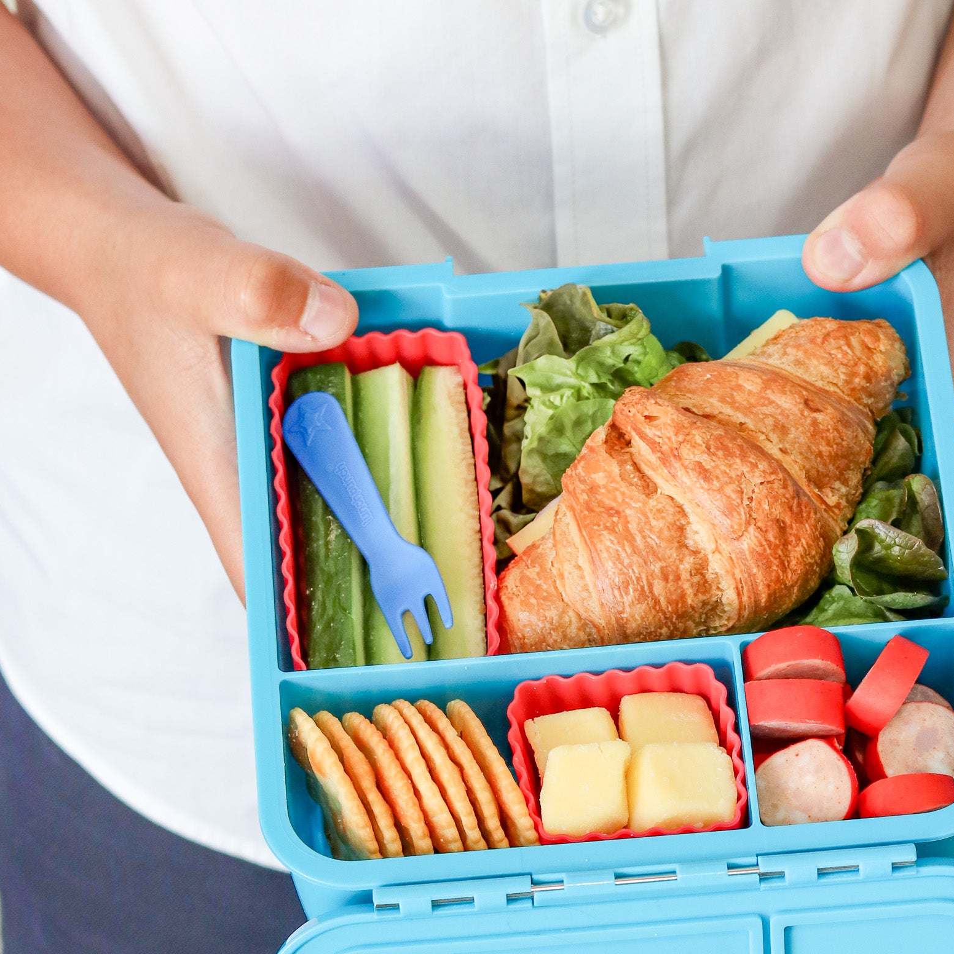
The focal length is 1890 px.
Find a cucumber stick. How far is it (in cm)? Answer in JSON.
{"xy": [329, 549], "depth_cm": 47.3}
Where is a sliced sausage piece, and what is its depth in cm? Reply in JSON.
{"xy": [806, 784], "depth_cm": 43.1}
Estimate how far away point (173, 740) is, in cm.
54.7
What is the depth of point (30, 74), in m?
0.52
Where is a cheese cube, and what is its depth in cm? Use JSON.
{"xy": [680, 785], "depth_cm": 42.0}
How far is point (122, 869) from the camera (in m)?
0.57
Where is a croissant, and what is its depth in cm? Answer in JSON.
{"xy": [710, 496], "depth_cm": 45.8}
